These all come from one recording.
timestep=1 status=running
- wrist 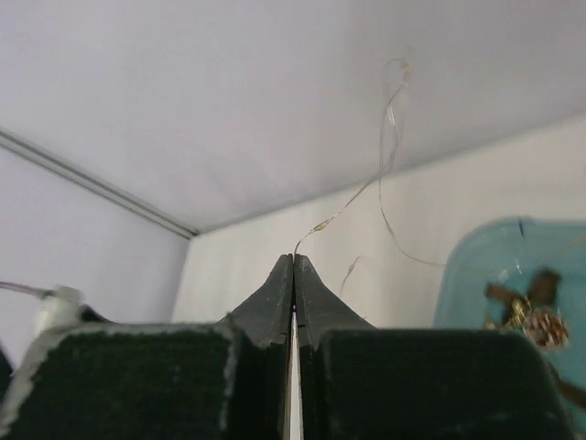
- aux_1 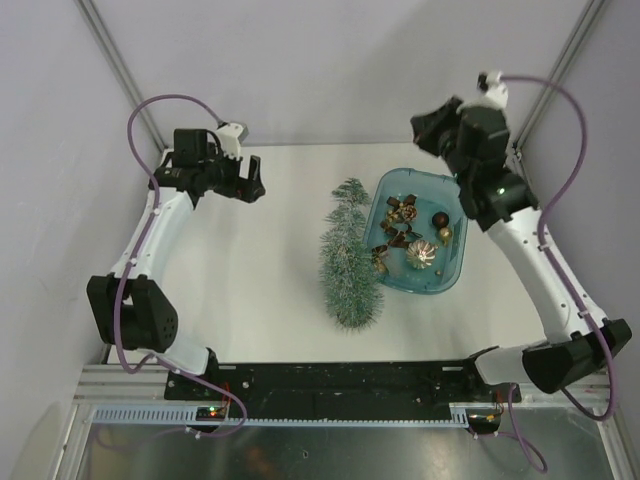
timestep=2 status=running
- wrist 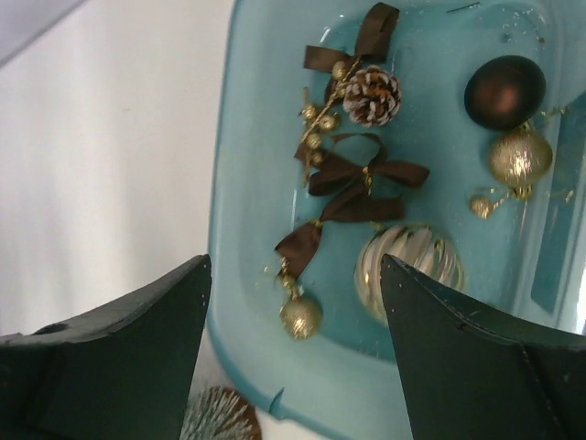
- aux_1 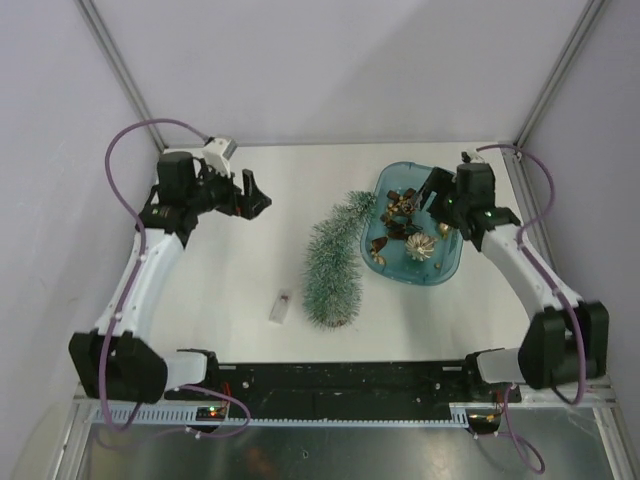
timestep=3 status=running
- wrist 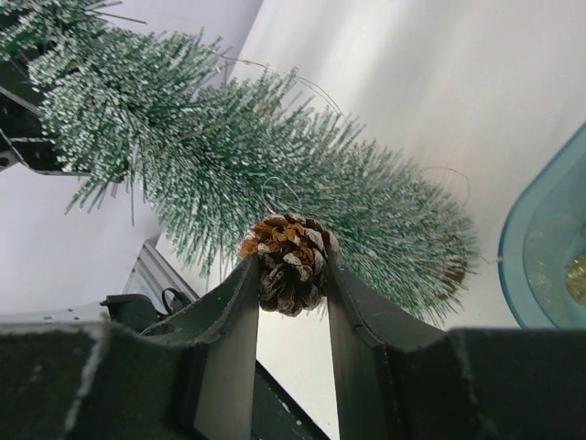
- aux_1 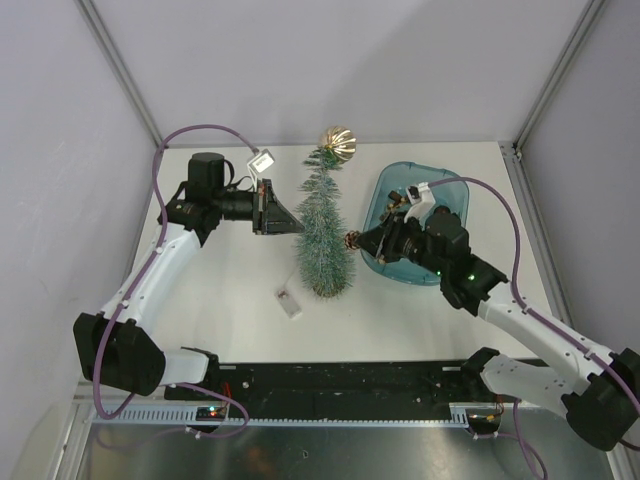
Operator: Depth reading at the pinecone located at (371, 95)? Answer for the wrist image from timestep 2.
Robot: Estimated at 10.7 inches.
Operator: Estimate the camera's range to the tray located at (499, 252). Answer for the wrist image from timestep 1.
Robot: 17.6 inches from the camera.
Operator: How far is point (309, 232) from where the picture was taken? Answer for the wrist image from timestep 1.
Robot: I'd say 28.9 inches.
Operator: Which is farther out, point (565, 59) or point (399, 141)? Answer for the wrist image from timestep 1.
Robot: Point (399, 141) is further away.
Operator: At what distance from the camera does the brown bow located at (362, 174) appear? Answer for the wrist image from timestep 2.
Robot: Its depth is about 12.1 inches.
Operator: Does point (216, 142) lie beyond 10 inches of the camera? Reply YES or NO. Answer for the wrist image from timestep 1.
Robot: YES.
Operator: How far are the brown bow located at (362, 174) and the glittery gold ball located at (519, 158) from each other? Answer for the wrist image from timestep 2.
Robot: Best guess: 4.6 inches.
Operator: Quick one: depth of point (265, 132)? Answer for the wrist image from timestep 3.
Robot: Depth: 7.4 inches.
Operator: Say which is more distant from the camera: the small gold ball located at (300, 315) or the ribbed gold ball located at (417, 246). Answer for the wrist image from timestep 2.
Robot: Looks like the small gold ball.
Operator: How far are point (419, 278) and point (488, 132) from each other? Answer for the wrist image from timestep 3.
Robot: Roughly 7.4 inches in a straight line.
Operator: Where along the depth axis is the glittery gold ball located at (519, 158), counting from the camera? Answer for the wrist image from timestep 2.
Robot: Depth: 9.2 inches.
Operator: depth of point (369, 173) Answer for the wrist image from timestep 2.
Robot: About 12.0 inches.
